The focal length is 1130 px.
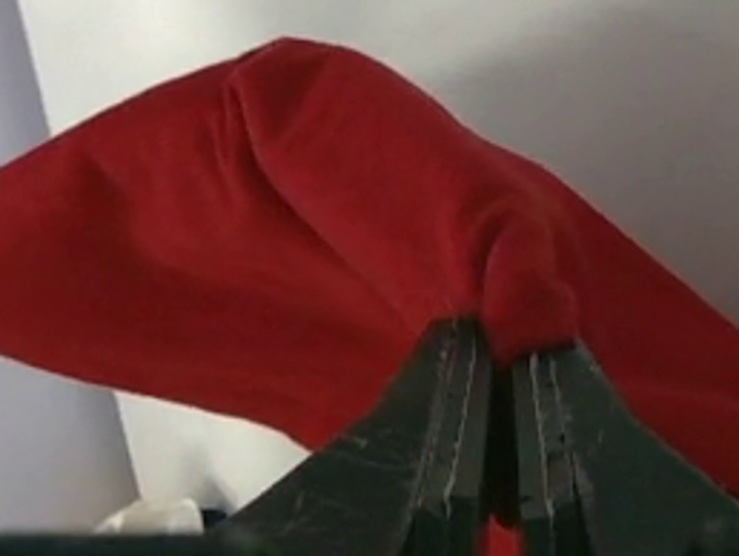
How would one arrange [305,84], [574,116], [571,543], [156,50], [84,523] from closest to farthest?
[571,543] → [305,84] → [574,116] → [156,50] → [84,523]

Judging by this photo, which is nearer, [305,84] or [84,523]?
[305,84]

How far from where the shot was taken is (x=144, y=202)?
228mm

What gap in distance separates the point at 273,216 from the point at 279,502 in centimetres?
12.1

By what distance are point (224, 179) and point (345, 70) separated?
3.0 centimetres

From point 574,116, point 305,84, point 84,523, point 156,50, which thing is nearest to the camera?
point 305,84

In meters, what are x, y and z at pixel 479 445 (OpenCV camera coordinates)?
(0.010, 0.015, 0.103)

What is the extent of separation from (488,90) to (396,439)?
0.845 ft

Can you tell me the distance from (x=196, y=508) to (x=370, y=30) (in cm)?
40.2

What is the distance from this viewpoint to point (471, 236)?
14.9cm

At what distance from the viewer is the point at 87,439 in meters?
0.891

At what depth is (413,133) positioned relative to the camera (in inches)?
7.25

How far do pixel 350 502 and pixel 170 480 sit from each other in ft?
2.348

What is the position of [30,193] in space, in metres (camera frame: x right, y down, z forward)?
(-0.070, -0.018, 0.245)

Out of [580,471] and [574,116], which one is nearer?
[580,471]

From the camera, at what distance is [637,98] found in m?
0.288

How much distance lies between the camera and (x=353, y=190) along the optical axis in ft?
0.597

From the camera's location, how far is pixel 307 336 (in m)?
0.212

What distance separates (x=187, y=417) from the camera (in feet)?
2.333

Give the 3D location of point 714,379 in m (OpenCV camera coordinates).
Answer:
(0.056, 0.017, 0.180)

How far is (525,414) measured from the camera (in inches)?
4.19

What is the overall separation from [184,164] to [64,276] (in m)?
0.042
